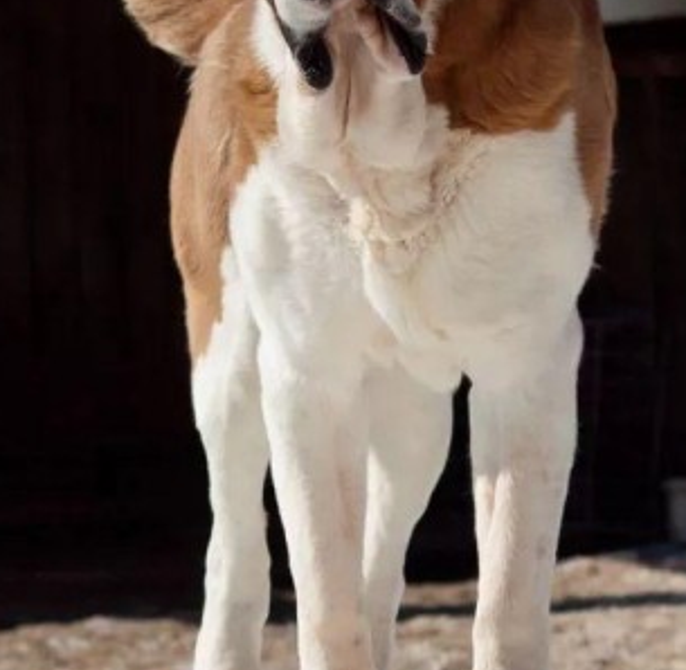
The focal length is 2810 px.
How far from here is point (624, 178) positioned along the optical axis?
9161mm

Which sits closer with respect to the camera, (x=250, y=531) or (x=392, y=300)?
(x=392, y=300)

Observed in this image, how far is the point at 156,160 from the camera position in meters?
11.0

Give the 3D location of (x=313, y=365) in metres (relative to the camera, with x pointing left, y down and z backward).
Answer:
(0.04, 0.05, -4.18)

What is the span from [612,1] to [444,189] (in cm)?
491

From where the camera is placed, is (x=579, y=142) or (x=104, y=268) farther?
(x=104, y=268)

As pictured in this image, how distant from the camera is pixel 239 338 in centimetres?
485

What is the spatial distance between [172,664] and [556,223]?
3.68 m

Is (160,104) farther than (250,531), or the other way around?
(160,104)

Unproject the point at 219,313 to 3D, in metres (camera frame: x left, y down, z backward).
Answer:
(0.22, -0.04, -4.89)

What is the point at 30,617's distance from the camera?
8.20m

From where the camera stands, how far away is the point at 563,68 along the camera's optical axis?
13.2 feet

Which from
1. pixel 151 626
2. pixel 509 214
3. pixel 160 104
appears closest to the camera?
pixel 509 214

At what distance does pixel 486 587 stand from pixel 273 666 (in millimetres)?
3331

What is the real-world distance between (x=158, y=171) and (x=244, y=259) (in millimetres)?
6755

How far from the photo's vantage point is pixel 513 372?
4137mm

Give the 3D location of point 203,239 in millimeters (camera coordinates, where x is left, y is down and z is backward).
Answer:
(241, -166, -4870)

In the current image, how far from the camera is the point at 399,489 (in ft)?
16.0

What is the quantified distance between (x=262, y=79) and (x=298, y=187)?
0.17 m

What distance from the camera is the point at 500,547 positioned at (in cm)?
415

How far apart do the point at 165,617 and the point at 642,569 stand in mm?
1420

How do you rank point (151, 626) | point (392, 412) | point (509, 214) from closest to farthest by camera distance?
point (509, 214) < point (392, 412) < point (151, 626)

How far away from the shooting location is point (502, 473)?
4.16 metres
